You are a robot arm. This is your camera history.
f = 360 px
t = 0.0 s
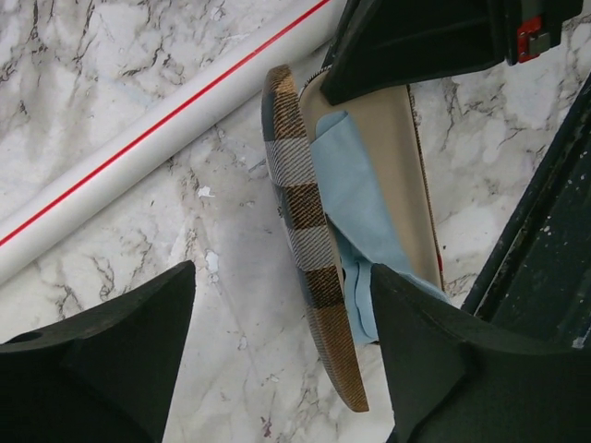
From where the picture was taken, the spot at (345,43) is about 15.8 cm away.
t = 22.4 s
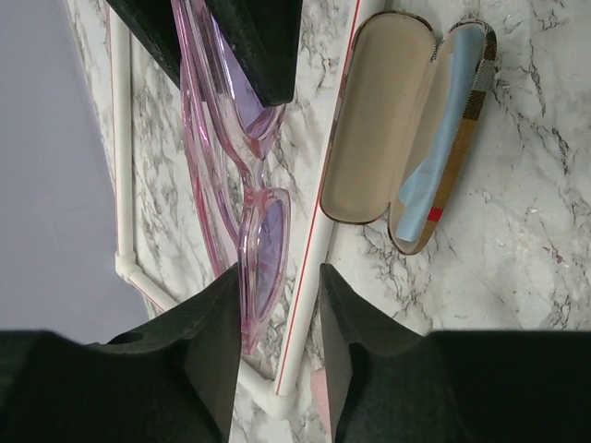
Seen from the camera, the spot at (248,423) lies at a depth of 54.5 cm.
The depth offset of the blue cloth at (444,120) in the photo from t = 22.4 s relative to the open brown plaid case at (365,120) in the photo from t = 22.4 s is -4.7 cm.
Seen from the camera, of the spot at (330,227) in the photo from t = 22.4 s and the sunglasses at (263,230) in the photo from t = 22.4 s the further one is the spot at (330,227) in the photo from t = 22.4 s.
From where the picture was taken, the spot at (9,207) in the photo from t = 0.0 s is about 20.6 cm away.
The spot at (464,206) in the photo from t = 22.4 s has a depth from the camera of 27.4 cm.
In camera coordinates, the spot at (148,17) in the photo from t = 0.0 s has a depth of 20.2 cm.
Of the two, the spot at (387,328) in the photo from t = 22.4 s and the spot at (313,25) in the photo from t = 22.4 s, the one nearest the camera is the spot at (387,328) in the photo from t = 22.4 s.
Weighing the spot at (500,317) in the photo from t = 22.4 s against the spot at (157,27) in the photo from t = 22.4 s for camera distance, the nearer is the spot at (157,27) in the photo from t = 22.4 s.
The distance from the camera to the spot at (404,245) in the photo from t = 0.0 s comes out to 20.9 cm.
